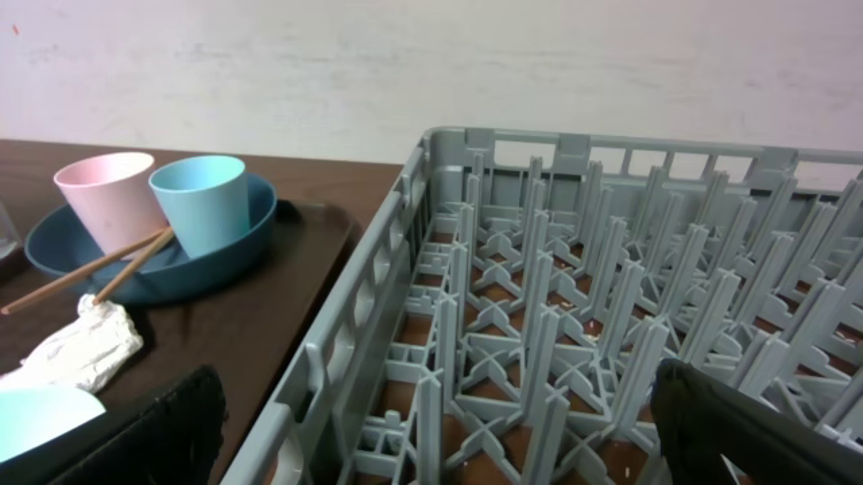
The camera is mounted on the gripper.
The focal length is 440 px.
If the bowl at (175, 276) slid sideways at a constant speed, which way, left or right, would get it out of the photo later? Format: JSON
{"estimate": "right"}

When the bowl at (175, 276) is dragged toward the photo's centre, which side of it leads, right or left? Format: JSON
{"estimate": "right"}

